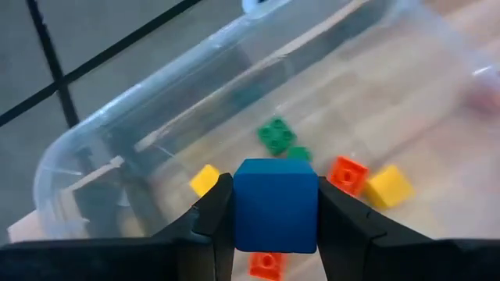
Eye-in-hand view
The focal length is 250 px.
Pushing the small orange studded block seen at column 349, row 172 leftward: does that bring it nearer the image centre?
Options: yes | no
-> yes
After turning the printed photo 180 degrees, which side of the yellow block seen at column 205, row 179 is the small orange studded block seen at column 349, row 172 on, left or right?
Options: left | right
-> left
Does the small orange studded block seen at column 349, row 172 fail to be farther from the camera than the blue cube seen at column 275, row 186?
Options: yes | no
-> no
